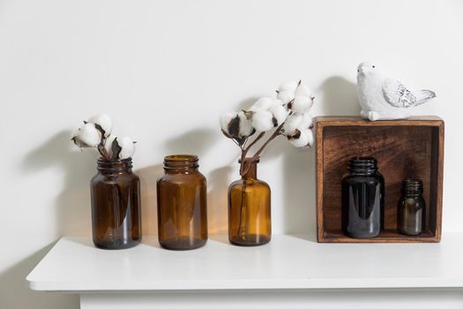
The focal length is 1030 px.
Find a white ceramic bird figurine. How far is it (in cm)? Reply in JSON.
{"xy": [385, 95], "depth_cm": 154.2}
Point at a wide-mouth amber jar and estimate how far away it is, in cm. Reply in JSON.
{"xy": [182, 204], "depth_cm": 155.7}
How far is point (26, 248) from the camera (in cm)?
165.7
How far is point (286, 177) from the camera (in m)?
1.64
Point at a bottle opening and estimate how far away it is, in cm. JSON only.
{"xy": [181, 162], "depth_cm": 155.6}
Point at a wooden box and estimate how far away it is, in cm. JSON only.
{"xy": [392, 163], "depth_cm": 162.0}
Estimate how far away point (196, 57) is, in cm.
161.2
